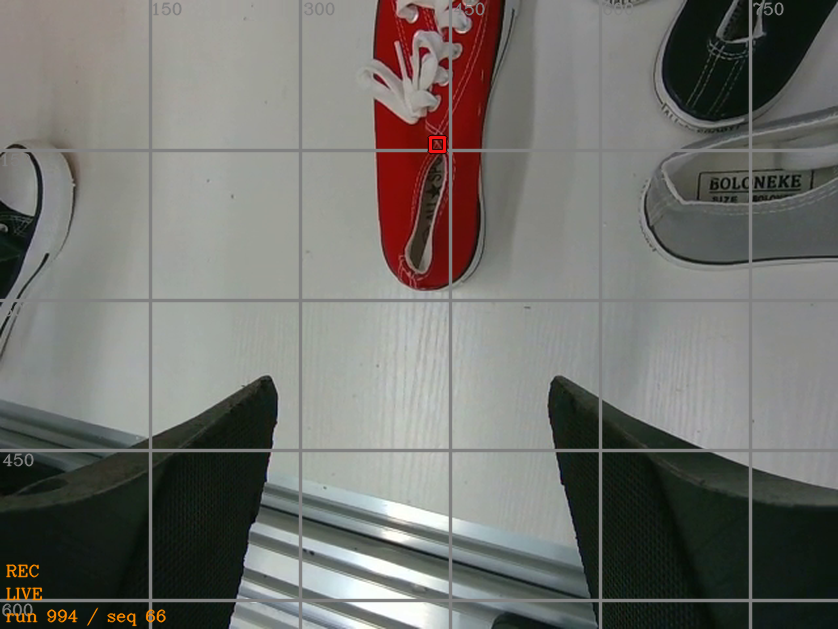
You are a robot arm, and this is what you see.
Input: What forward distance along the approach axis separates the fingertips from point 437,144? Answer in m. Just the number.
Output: 0.166
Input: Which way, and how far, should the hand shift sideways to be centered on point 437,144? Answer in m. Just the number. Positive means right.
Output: 0.015
